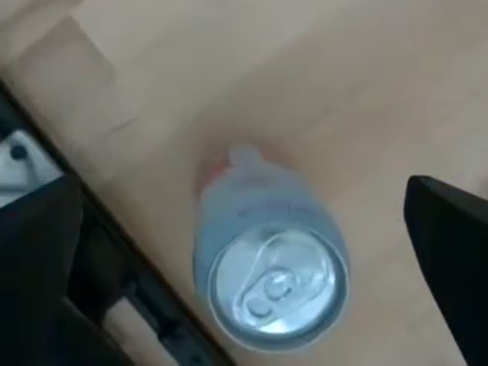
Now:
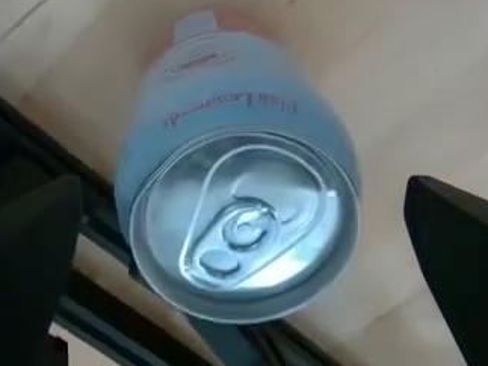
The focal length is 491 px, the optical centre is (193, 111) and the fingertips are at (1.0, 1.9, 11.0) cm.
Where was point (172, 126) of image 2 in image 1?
[239, 216]
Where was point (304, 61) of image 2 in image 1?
[313, 190]
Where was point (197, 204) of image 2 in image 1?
[251, 268]
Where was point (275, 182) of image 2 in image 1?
[299, 260]
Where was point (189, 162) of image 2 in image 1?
[249, 240]
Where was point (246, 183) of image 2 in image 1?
[281, 258]
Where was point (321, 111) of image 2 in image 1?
[329, 222]
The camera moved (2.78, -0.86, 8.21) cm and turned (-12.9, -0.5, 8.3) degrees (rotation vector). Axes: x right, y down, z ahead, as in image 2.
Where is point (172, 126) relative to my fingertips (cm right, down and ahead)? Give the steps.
In image 1: (239, 216)
Lens distortion: small
Without the rotation = (239, 216) rotated by (12.9, 0.5, -8.3) degrees = (249, 96)
Disparity in x = 249 - 172 = 77 px
Pixels from centre = 249 - 193 = 56 px
Depth = (focal length × move right - pixels from centre × move ahead) / disparity = (491 × 2.78 - 56 × 8.21) / 77 = (1364.98 - 459.76) / 77 = 905.22 / 77 = 11.8 cm
Right of the camera = (x - centre x) × depth / focal length = (172 - 193) × 11.8 / 491 = -0.5 cm
Down from the camera = (y - centre y) × depth / focal length = (126 - 111) × 11.8 / 491 = 0.4 cm
From the fingertips = (right, down, depth) - fingertips = (-0.5, 0.4, 11.8) - (1.0, 1.9, 11.0) = (-1.5, -1.5, 0.8) cm
If I closed now, would that point be between the fingertips? maybe
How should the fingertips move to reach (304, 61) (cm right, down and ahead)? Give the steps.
In image 1: (313, 190)
Lens distortion: small
Without the rotation = (313, 190) rotated by (12.9, 0.5, -8.3) degrees = (319, 61)
Disparity in x = 319 - 304 = 15 px
Pixels from centre = 319 - 193 = 126 px
Depth = (focal length × move right - pixels from centre × move ahead) / disparity = (491 × 2.78 - 126 × 8.21) / 15 = (1364.98 - 1034.46) / 15 = 330.52 / 15 = 22.0 cm
Right of the camera = (x - centre x) × depth / focal length = (304 - 193) × 22.0 / 491 = 5.0 cm
Down from the camera = (y - centre y) × depth / focal length = (61 - 111) × 22.0 / 491 = -2.2 cm
From the fingertips = (right, down, depth) - fingertips = (5.0, -2.2, 22.0) - (1.0, 1.9, 11.0) = (4.0, -4.1, 11.0) cm
If I closed now, would that point be between the fingertips? no
